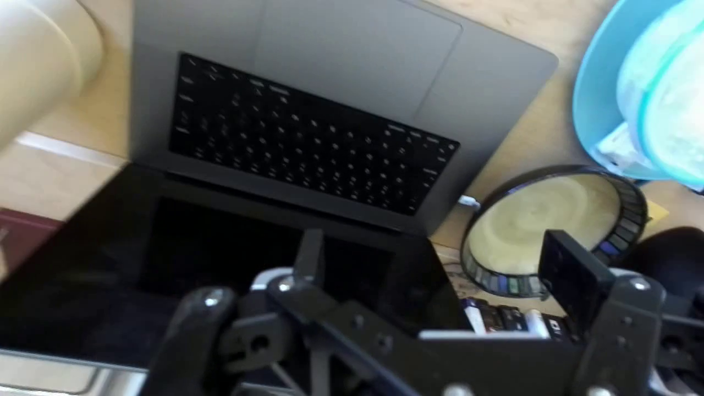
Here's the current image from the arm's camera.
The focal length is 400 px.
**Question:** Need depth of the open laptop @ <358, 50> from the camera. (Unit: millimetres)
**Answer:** 357 millimetres from the camera.

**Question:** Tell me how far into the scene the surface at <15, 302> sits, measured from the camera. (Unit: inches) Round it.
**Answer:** Approximately 10 inches.

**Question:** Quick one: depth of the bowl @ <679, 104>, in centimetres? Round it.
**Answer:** I'd say 31 centimetres.

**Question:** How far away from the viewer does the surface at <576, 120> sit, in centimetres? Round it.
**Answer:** 40 centimetres.

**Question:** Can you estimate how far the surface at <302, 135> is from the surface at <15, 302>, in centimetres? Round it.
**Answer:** About 26 centimetres.

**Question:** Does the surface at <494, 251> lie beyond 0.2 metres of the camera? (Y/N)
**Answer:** Y

